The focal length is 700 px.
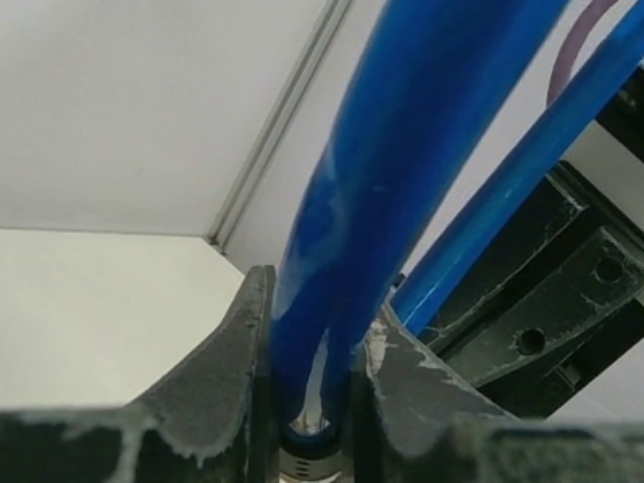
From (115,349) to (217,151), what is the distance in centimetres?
43.0

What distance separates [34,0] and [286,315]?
2.421 ft

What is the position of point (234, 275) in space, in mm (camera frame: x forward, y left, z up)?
(1026, 127, -48)

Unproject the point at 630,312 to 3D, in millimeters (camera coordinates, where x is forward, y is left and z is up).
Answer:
(234, -103, -23)

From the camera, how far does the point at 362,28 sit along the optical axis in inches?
41.58

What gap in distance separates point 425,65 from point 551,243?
17.6 centimetres

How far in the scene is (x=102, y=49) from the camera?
2.657ft

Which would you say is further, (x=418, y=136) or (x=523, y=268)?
(x=523, y=268)

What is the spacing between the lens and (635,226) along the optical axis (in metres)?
0.227

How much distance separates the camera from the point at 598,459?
0.034 meters

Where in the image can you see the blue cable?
(438, 109)

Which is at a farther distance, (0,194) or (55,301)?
(0,194)

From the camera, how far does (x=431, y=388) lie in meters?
0.084

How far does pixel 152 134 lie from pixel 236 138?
6.60 inches

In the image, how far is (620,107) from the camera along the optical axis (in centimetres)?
21.7

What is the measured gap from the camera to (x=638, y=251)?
0.217 meters

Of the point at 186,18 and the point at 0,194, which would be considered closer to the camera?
the point at 0,194

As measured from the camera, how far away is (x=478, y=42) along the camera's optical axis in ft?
0.200
